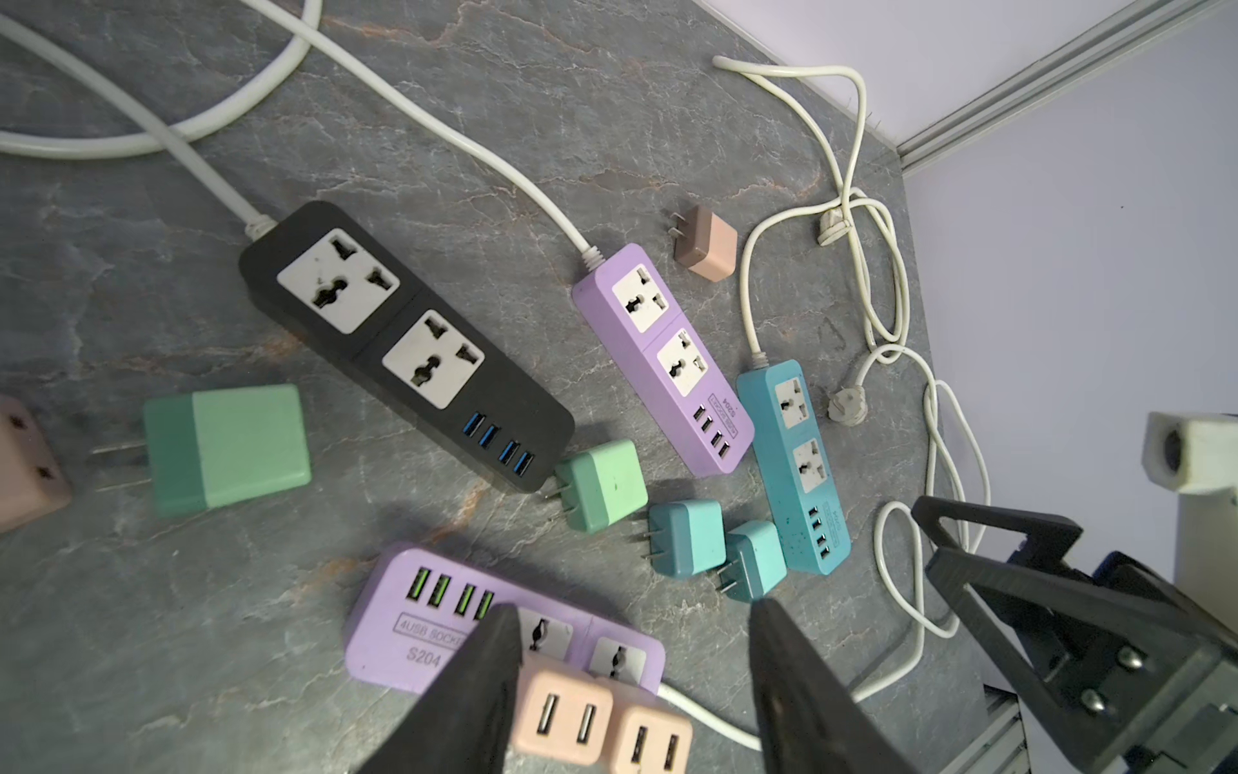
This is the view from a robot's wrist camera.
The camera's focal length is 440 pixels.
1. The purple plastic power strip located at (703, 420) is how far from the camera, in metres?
Around 0.297 metres.
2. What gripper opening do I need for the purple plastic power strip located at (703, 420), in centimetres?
Probably around 5.7 centimetres.
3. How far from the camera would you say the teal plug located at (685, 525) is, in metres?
0.278 metres or so.
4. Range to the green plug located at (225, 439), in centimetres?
Approximately 16.6 centimetres.
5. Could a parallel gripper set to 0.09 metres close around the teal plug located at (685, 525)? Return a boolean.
true
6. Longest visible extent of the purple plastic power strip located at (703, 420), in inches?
My estimate is 6.2 inches.
